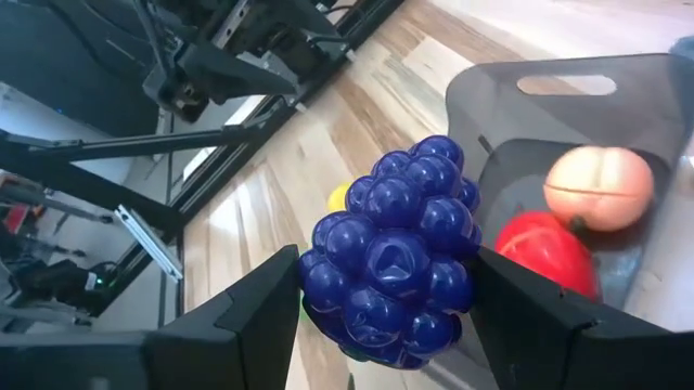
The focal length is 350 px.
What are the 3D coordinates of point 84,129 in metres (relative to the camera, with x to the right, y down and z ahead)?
(-2.652, -0.671, 3.501)

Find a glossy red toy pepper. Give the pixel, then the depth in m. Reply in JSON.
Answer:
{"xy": [544, 251], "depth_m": 0.193}

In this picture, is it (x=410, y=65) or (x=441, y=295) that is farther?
(x=410, y=65)

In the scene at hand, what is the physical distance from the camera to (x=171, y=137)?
519 mm

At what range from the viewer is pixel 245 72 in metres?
0.276

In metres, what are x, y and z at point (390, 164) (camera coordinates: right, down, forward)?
(0.012, -0.009, 0.101)

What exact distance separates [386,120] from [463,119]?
0.147 m

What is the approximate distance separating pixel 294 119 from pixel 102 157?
27.7 centimetres

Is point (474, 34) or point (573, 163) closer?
point (573, 163)

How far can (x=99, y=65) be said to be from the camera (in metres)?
3.366

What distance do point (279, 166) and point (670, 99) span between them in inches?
16.70

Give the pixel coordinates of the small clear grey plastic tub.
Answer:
(564, 91)

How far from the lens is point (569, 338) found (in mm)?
60

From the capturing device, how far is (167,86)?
0.266 metres

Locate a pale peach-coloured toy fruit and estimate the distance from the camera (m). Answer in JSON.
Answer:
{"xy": [599, 187], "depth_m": 0.195}

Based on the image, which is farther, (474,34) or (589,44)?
(474,34)

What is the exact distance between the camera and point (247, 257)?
1.521 ft

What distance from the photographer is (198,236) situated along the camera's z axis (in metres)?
0.573

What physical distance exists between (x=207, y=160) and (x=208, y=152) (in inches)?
1.45

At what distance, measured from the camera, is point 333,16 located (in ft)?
1.963
